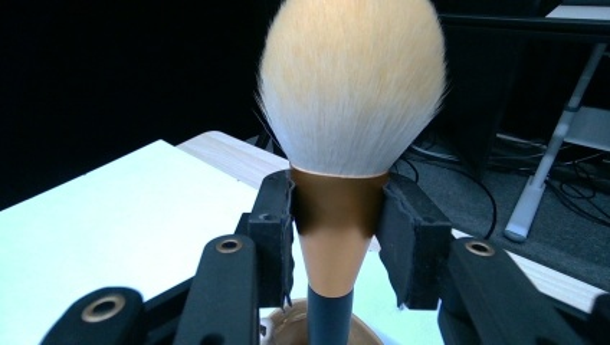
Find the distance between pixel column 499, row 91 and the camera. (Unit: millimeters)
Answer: 1041 mm
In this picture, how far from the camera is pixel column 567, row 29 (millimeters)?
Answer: 638 mm
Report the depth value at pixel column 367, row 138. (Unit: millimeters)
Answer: 71 mm
